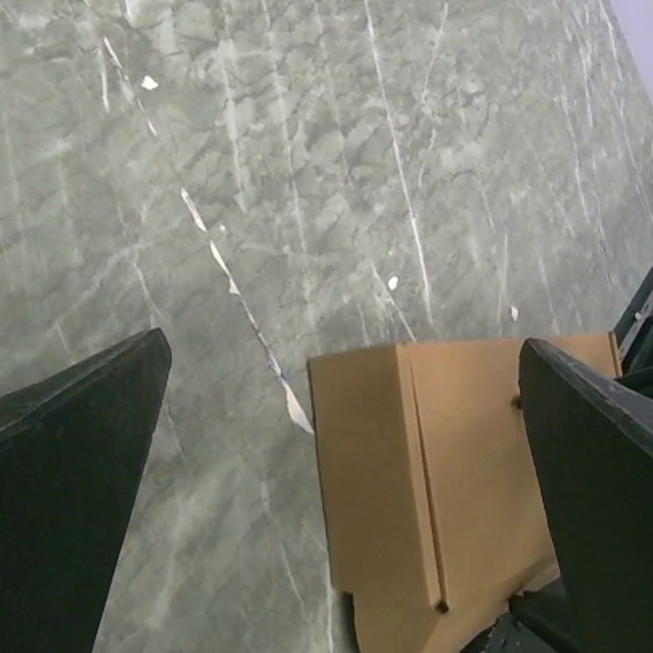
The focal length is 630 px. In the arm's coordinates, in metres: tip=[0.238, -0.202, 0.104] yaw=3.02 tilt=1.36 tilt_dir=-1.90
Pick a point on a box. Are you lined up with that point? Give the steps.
Box: pixel (437, 528)
Going straight down, the gripper lands at: (158, 403)
Gap right in the image ≈ 0.083 m
Gap up in the image ≈ -0.038 m
Image right, in the arm's axes = (cos(yaw), sin(yaw)) = (cos(3.02), sin(3.02)) = (-0.993, 0.121)
Image up, in the arm's axes = (-sin(yaw), cos(yaw)) = (-0.121, -0.993)
Move = gap right · image right + gap up · image up = 0.083 · (-0.993, 0.121) + (-0.038) · (-0.121, -0.993) = (-0.078, 0.048) m
New position = tip + move = (0.238, -0.202) + (-0.078, 0.048) = (0.160, -0.154) m
Length of the move = √((-0.078)² + 0.048²) = 0.092 m
Lined up (within 0.02 m)? 0.092 ≥ 0.02, so no
